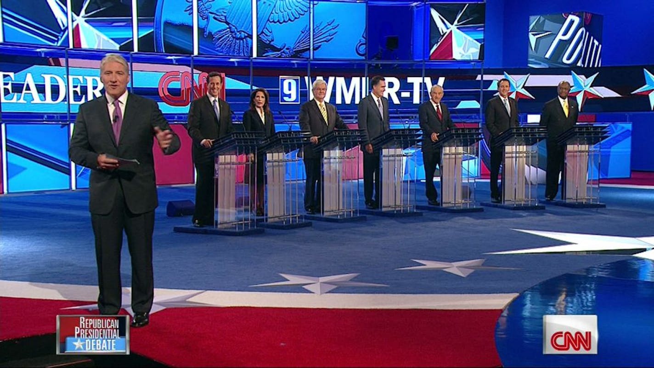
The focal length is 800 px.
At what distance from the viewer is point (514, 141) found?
9898 millimetres

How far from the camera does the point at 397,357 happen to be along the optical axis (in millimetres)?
3641

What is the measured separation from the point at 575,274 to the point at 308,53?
32.5 feet

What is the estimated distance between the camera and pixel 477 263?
614 centimetres

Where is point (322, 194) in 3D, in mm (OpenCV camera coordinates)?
(-48, 116, 8836)

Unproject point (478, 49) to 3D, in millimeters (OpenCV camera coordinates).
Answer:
(2871, -2545, 15156)

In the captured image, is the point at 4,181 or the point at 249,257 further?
the point at 4,181

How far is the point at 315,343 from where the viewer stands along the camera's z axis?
3.87 metres

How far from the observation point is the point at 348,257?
647cm

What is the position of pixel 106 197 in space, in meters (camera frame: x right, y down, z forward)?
(-1.13, 0.07, 4.09)

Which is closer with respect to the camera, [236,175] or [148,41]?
[236,175]

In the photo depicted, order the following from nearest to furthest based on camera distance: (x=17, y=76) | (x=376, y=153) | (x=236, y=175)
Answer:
(x=236, y=175), (x=376, y=153), (x=17, y=76)

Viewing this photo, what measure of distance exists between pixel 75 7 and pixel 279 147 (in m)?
5.66

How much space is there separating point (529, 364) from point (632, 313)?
4.05ft

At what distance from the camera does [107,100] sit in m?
4.15

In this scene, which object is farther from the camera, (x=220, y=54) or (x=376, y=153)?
(x=220, y=54)

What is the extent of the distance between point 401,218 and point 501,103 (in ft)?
8.11

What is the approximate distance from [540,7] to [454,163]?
33.2ft

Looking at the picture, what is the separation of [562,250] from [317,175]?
127 inches

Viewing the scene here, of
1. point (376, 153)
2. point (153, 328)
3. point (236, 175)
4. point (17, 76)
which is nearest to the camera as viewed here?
point (153, 328)

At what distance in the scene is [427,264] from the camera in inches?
240

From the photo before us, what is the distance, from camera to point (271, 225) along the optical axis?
817cm

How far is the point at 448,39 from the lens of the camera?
50.0 feet
